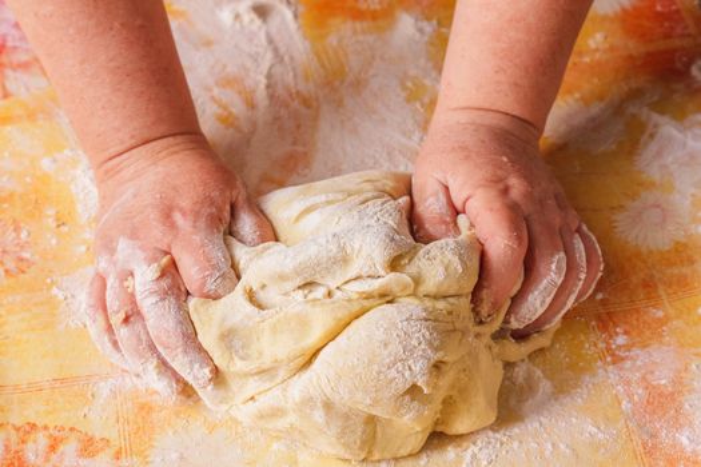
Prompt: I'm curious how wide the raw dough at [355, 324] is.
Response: 18.0 cm.

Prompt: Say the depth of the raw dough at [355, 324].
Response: 77.3 cm.

